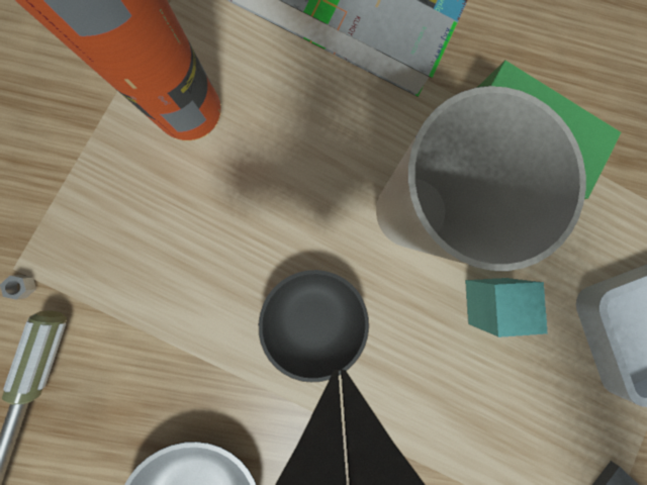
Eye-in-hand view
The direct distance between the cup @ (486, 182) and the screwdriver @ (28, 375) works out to 13 inches.
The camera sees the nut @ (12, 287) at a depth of 8 inches.
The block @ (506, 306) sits 8 inches from the camera.
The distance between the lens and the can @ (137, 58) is 5 inches.
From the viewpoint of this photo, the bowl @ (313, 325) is 9 inches away.
